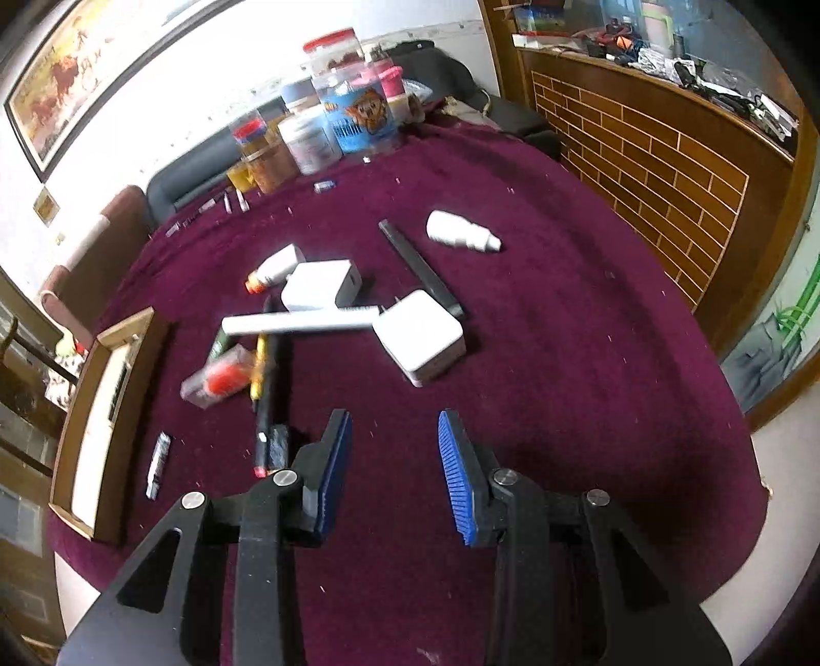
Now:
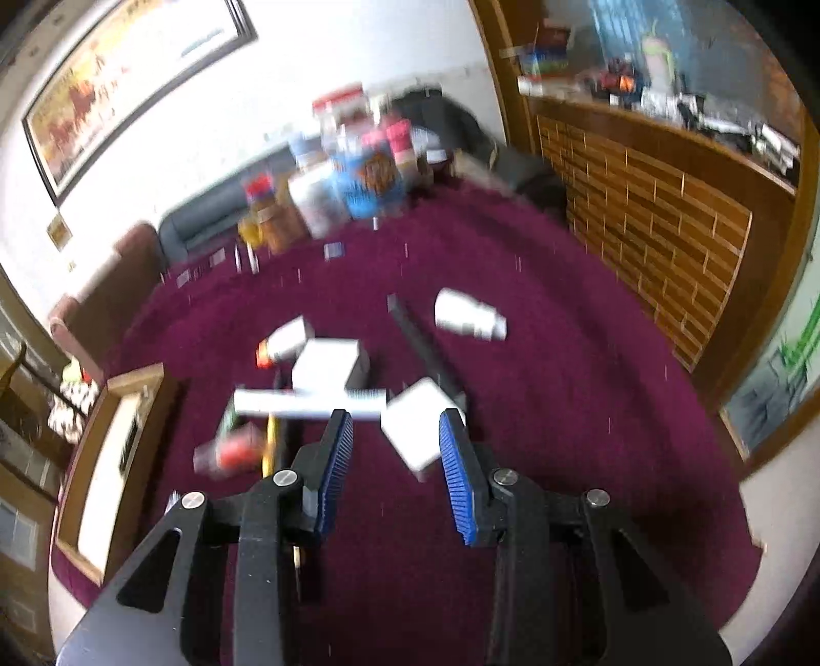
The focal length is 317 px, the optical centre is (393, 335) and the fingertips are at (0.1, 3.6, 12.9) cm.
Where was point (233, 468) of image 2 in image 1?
[222, 392]
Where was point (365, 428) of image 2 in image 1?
[358, 336]
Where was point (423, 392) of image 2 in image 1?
[416, 300]
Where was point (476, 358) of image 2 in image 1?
[470, 271]
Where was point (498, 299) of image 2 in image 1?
[491, 220]
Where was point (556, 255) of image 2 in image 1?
[550, 183]
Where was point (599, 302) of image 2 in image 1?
[593, 225]
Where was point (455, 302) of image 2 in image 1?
[448, 221]
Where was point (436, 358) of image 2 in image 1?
[428, 273]
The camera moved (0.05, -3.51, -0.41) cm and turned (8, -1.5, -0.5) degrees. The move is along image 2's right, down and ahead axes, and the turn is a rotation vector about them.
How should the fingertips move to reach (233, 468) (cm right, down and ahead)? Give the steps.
Match in image 1: (222, 392)
Lens distortion: too large to triangulate
Estimated depth ≈ 24.1 cm
Right of the camera ≈ -14.5 cm
Down from the camera ≈ 12.0 cm
Offset = (right, down, depth) − fingertips = (-14.5, 12.0, 24.1) − (0.1, 3.6, 12.9) = (-14.6, 8.4, 11.2) cm
Between the fingers? no
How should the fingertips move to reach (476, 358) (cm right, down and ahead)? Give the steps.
Match in image 1: (470, 271)
Lens distortion: too large to triangulate
Estimated depth ≈ 25.9 cm
Right of the camera ≈ 7.0 cm
Down from the camera ≈ 1.9 cm
Offset = (right, down, depth) − fingertips = (7.0, 1.9, 25.9) − (0.1, 3.6, 12.9) = (6.9, -1.7, 13.0) cm
Between the fingers? no
